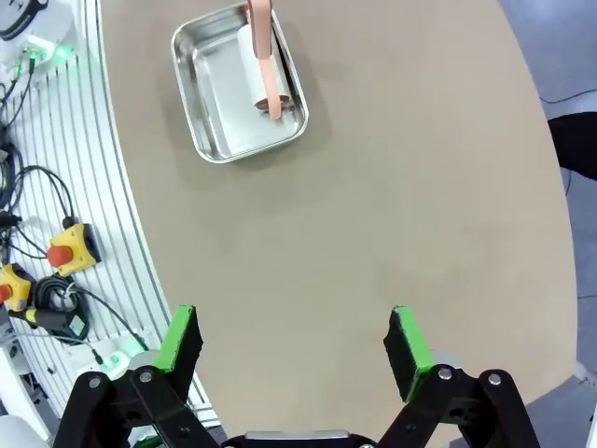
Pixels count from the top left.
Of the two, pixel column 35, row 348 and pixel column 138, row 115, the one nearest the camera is pixel column 138, row 115.
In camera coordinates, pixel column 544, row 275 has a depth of 0.409 meters.
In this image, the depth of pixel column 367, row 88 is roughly 0.392 meters.
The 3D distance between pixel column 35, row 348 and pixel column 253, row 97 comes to 0.762 meters.
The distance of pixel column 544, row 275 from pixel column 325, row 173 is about 0.362 meters.
